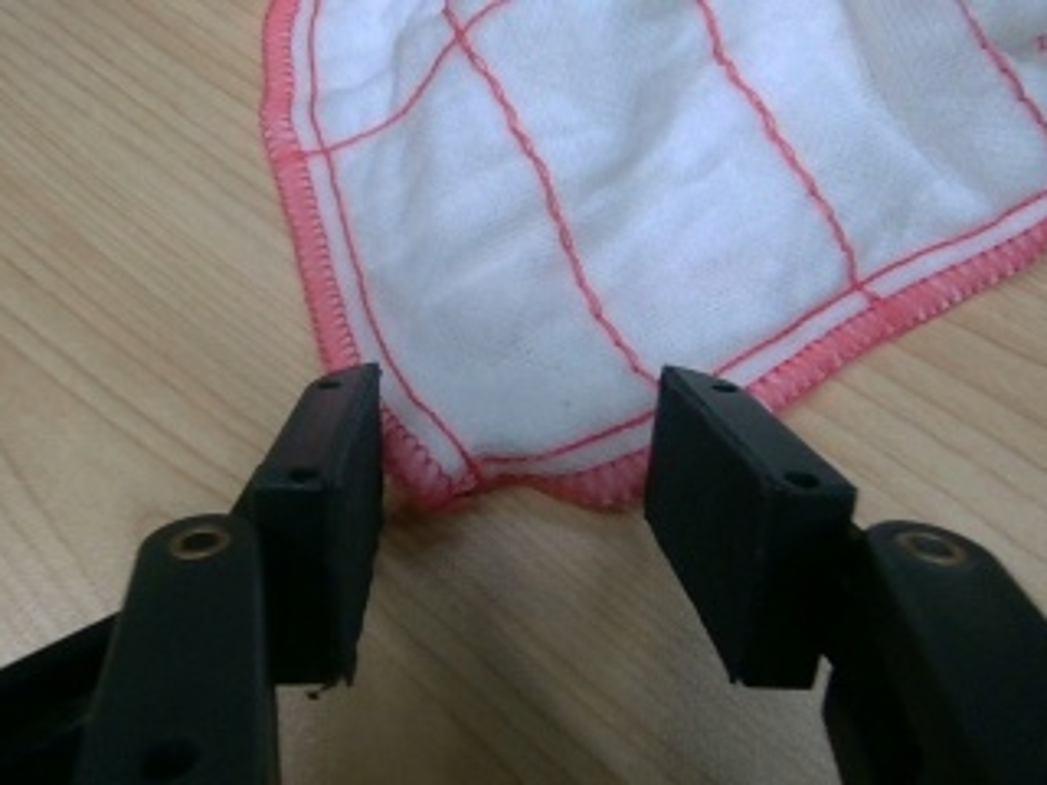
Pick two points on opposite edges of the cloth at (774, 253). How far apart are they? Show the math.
Physical size ≈ 14.5 cm
Opposite edges: (296, 253), (1038, 253)
Apparent size = 1038 - 296 = 742 px
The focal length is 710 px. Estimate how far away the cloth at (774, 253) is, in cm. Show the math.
Depth = focal length × physical size / apparent size = 710 × 14.5 / 742 = 13.9 cm
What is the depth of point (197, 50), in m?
0.160
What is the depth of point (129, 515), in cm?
11.2
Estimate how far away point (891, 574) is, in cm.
6.1
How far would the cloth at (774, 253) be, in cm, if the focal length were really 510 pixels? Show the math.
Depth = focal length × physical size / apparent size = 510 × 14.5 / 742 = 10.0 cm
